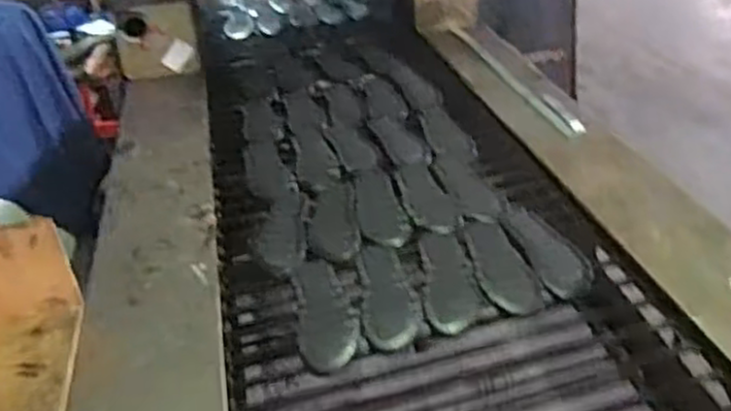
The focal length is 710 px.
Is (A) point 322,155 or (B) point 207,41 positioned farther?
(B) point 207,41

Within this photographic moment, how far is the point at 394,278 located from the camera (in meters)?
1.350

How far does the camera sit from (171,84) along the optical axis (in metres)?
2.213

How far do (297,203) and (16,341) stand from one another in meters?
0.584

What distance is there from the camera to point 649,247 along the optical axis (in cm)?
129.8

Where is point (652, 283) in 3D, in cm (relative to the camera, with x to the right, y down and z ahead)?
(52.8, 14.5, 126.9)

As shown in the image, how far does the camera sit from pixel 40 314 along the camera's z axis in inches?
52.95

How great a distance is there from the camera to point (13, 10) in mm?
1974

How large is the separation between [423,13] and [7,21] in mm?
1199

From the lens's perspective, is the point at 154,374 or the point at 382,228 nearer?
the point at 154,374

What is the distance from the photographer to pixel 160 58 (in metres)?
2.200

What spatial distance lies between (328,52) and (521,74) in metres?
0.662

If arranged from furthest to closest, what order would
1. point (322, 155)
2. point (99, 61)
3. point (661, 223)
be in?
1. point (99, 61)
2. point (322, 155)
3. point (661, 223)

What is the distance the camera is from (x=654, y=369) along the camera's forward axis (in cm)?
138.4

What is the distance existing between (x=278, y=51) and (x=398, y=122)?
0.748 metres

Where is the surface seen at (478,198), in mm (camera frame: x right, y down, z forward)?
(250, -16, 1562)

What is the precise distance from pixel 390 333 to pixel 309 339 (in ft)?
0.458

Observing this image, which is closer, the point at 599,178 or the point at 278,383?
the point at 599,178

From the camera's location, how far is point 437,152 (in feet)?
5.708

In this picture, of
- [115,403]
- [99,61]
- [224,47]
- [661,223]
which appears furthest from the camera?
[224,47]

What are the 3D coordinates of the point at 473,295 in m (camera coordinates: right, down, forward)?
(0.198, 0.163, 1.296)

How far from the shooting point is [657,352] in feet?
4.499

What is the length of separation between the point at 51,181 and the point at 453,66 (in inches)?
46.27
